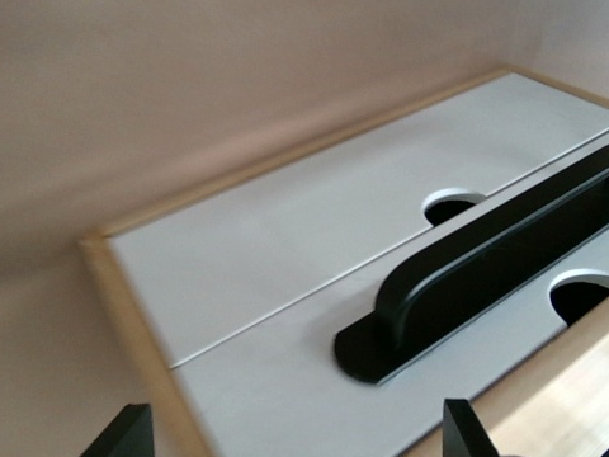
Q1. Please report the distance between the lens and the spot at column 79, row 319. I need it in centimetres.
A1. Approximately 30.2 centimetres.

Q2. Please report the distance between the lens and the spot at column 484, row 386. I need it in centimetres.
A2. Approximately 18.2 centimetres.

Q3. Please report the distance between the lens and the spot at column 231, row 187. I need it in centimetres.
A3. Approximately 30.1 centimetres.

Q4. Please report the distance between the lens and the spot at column 333, row 254. I need it in centimetres.
A4. Approximately 24.8 centimetres.

Q5. Please report the distance between the lens and the spot at column 364, row 105. I need it in centimetres.
A5. Approximately 34.4 centimetres.

Q6. Please report the distance between the lens and the spot at column 275, row 192. I need it in centimetres.
A6. Approximately 29.4 centimetres.

Q7. From the camera's point of view, is the spot at column 204, row 121 more than 12 centimetres away?
A7. Yes.

Q8. How far does the spot at column 484, row 386 sit from the spot at column 275, row 192 in centimetres?
A8. Approximately 16.2 centimetres.

